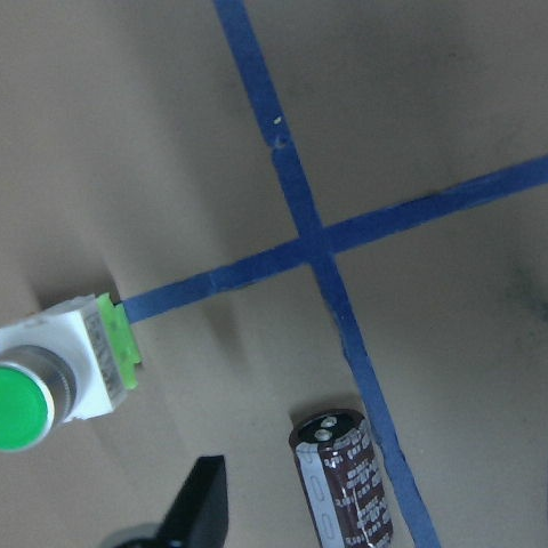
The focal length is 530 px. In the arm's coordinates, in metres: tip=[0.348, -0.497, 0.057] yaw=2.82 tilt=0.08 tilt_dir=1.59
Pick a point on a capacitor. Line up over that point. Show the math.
Capacitor: pixel (337, 465)
Where the gripper would land: (369, 394)
Gap right in the image ≈ -0.013 m
Gap up in the image ≈ -0.014 m
Image right, in the arm's axes = (cos(yaw), sin(yaw)) = (cos(2.82), sin(2.82)) = (-0.949, 0.316)
Image up, in the arm's axes = (-sin(yaw), cos(yaw)) = (-0.316, -0.949)
Move = gap right × image right + gap up × image up = -0.013 × (-0.949, 0.316) + (-0.014) × (-0.316, -0.949) = (0.017, 0.009) m
Target = tip + move = (0.348, -0.497) + (0.017, 0.009) = (0.365, -0.488) m
Length of the move = √(0.017² + 0.009²) = 0.019 m
Lined up before moving (within 0.02 m)? 0.019 < 0.02, so yes
